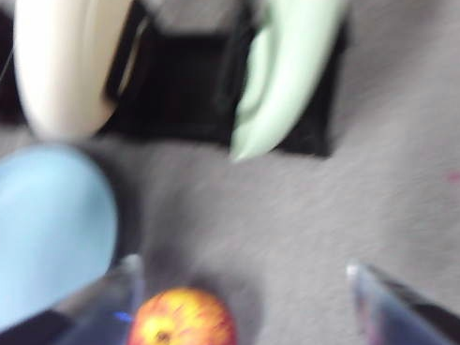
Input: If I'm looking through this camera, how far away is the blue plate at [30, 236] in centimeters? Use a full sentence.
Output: The z-distance from the camera to the blue plate at [30, 236] is 40.6cm.
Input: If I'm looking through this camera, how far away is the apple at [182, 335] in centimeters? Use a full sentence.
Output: The z-distance from the camera to the apple at [182, 335] is 27.0cm.
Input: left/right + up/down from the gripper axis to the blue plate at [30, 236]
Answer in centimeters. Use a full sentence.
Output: To line the gripper up with the blue plate at [30, 236] in its own frame, it should move 20.7cm left and 11.7cm down.
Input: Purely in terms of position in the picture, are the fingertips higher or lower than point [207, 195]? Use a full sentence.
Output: The fingertips are lower in the picture.
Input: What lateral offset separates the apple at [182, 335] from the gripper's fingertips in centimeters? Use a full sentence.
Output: The horizontal offset in the image from the tool tip to the apple at [182, 335] is 4.1cm left.
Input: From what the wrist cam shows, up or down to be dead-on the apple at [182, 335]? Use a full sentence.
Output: In the wrist camera image, pointing straight at the apple at [182, 335] requires the gripper to move down.
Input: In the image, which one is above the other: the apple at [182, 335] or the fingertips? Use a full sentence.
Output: In the image, the fingertips are above the apple at [182, 335].
